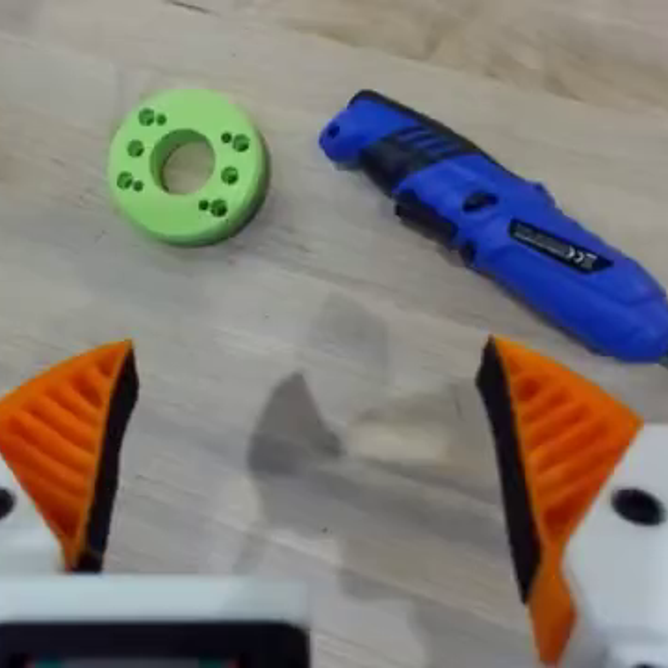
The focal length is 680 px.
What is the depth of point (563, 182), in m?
0.370
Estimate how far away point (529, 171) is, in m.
0.374
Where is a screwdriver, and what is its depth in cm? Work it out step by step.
Pixel: (505, 223)
Opposite edges: (494, 281), (552, 199)
Span in the image = sqrt((552 - 494)**2 + (281 - 199)**2) = 100 px
Physical span ~ 4.9 cm
Depth = focal length * physical span / span in the image = 680 * 4.9 / 100 = 33.3 cm
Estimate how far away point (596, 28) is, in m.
0.377
